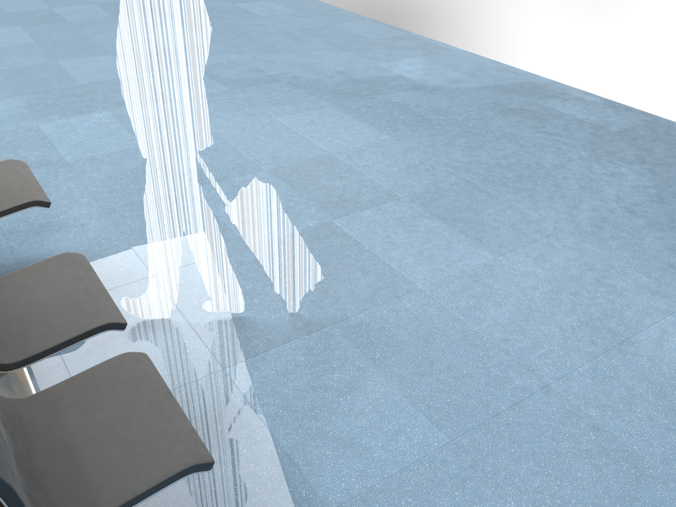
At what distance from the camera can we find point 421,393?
2.34 metres

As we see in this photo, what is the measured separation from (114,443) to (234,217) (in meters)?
1.06

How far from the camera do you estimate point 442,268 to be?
3.05 metres

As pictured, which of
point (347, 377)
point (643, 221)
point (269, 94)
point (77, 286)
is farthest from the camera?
point (269, 94)

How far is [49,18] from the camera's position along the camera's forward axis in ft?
23.2

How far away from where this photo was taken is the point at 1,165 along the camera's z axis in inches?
116

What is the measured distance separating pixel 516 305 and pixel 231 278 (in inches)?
49.1

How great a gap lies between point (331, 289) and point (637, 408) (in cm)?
132

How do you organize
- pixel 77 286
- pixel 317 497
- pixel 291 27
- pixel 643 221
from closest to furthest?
pixel 317 497 → pixel 77 286 → pixel 643 221 → pixel 291 27

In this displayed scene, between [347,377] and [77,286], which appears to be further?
[347,377]

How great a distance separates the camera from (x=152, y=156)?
229cm

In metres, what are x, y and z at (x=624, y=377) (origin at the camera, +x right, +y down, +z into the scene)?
(1.10, 0.48, 2.44)

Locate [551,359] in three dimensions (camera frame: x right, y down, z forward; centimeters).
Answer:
(85, 42, 252)

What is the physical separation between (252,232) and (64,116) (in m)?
2.81

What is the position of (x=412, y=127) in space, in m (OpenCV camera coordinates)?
(0.54, -0.91, 4.59)

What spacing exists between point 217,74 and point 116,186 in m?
2.17

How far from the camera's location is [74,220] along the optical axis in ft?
11.0

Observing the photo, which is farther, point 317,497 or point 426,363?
point 426,363

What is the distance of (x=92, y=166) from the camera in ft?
12.8

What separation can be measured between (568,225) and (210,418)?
220cm

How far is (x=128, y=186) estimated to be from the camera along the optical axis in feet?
12.1

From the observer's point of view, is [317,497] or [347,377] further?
[347,377]

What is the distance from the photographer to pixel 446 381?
2.40 meters
